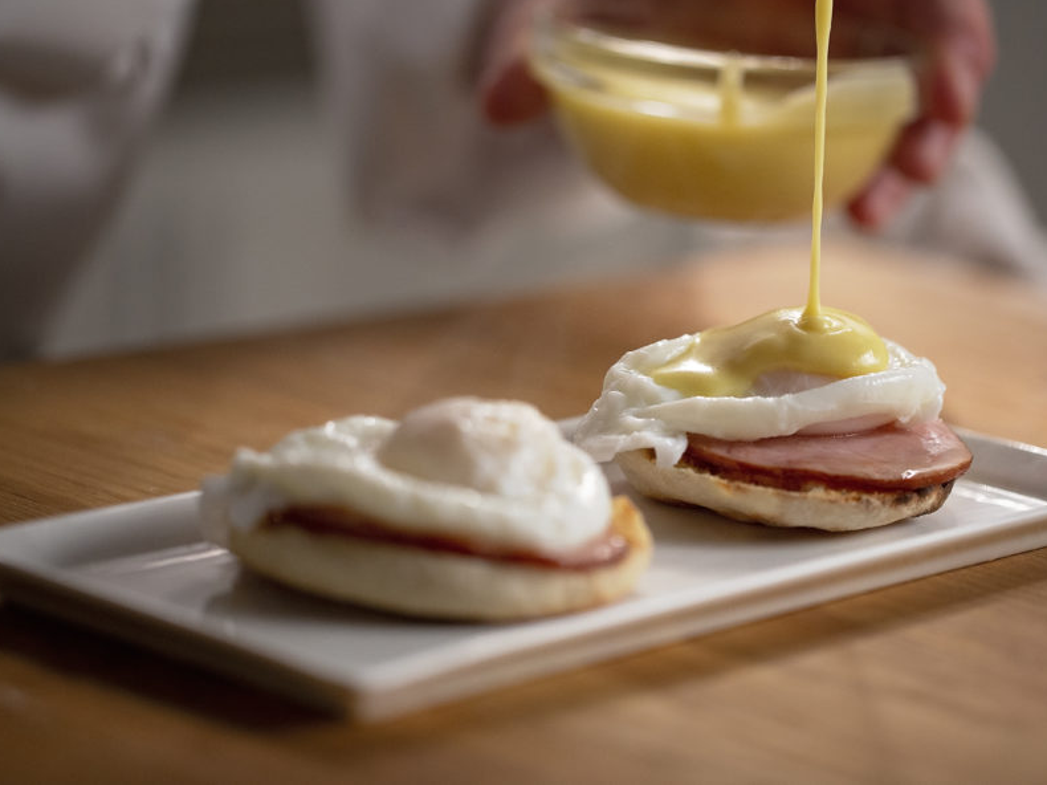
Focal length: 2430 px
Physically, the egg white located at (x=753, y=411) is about 8.6 centimeters in length.
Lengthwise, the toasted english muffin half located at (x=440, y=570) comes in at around 8.3 centimeters.
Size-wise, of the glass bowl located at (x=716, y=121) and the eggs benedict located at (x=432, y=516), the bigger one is the glass bowl.
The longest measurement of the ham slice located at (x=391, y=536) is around 7.4 centimeters.
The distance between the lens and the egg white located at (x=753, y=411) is 56.7 centimeters.
